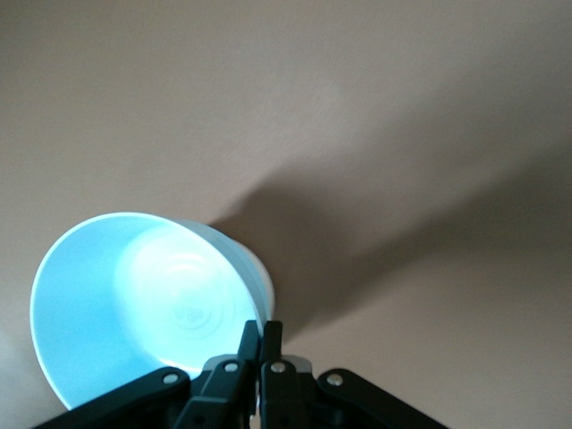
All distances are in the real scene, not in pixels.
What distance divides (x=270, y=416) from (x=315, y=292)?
18.0 centimetres

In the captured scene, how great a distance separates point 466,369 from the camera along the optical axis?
248 mm

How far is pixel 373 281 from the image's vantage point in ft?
0.82

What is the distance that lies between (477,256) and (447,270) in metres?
0.02

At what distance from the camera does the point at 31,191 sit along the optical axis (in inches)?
12.47

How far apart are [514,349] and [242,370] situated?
0.696 feet

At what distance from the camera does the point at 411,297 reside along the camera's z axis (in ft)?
0.81

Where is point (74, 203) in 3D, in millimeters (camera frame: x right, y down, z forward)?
(-191, -11, 306)

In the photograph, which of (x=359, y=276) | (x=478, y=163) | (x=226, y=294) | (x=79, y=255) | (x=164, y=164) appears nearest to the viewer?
(x=79, y=255)

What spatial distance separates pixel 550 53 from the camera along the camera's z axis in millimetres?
192

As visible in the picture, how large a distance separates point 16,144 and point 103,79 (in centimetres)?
11.5

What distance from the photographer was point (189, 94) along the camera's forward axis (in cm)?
25.5

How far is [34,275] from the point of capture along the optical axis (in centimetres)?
34.0

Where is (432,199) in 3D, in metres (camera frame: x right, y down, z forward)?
(0.095, -0.011, 0.227)

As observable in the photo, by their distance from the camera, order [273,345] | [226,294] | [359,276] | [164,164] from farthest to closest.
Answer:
1. [164,164]
2. [359,276]
3. [226,294]
4. [273,345]

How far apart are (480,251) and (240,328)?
0.16 m

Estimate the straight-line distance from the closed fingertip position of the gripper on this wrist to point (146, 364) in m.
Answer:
0.07

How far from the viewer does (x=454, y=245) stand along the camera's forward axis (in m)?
0.23

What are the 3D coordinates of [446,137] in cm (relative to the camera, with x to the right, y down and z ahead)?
(9.9, -4.9, 21.6)

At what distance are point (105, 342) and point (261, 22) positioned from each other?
0.22 metres

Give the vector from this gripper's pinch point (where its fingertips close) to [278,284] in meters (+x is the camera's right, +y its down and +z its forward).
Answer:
(0.003, -0.006, 0.109)

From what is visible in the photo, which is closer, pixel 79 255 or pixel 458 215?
pixel 79 255

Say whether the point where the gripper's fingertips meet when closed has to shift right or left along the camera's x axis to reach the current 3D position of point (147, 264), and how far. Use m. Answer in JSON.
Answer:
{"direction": "left", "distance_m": 0.065}

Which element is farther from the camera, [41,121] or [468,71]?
[41,121]

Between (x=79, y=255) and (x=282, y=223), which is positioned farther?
(x=282, y=223)

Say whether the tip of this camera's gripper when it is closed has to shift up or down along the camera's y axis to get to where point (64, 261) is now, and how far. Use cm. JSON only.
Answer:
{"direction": "up", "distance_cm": 3.9}

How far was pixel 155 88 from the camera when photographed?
0.26 meters
